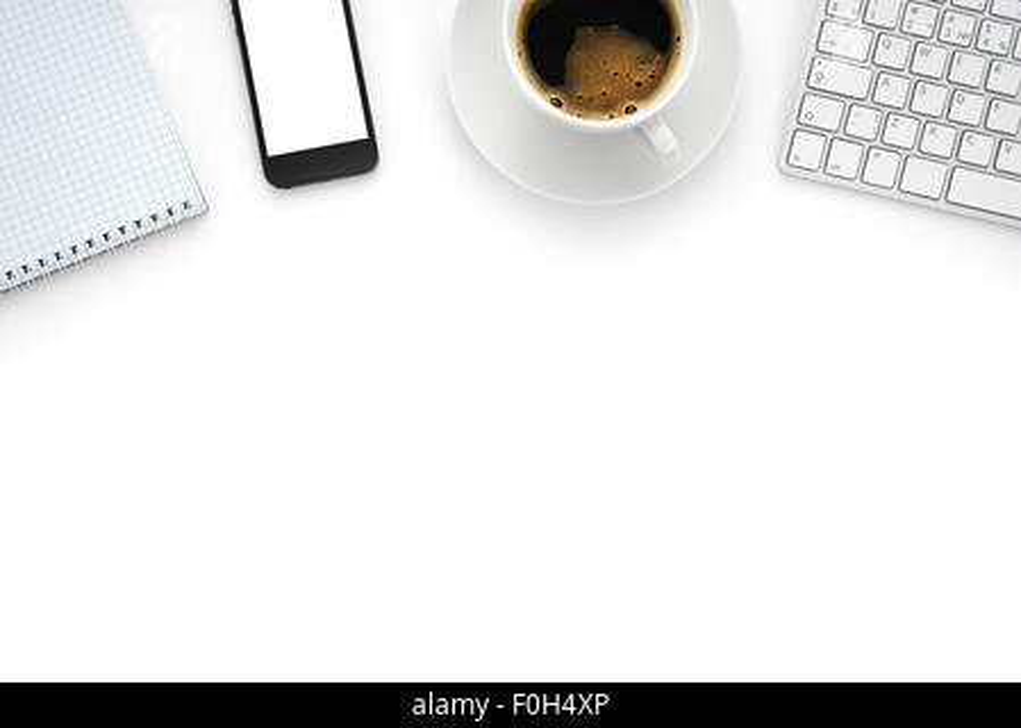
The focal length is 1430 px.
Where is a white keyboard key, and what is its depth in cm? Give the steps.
Position in the image: (840, 78)
Opposite edges: (810, 73), (869, 85)
Size in pixels = √((869 - 810)² + (85 - 73)²) = 60 px
Real size ≈ 2.9 cm
Distance from the camera = focal length × real size / size in pixels = 1430 × 2.9 / 60 = 69.1 cm
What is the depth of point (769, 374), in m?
0.72
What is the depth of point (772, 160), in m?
0.71
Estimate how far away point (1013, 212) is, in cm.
69.7
